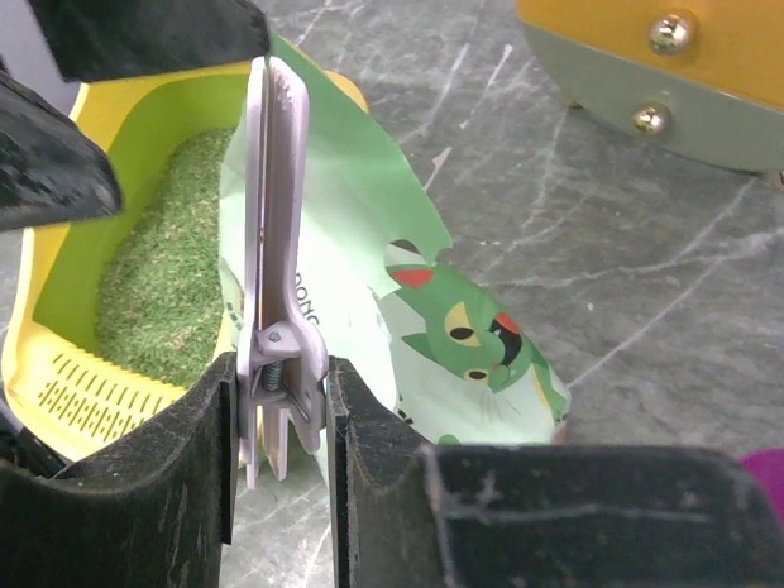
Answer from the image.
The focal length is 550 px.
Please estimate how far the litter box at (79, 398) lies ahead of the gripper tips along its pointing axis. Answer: approximately 138mm
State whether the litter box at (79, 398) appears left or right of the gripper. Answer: left
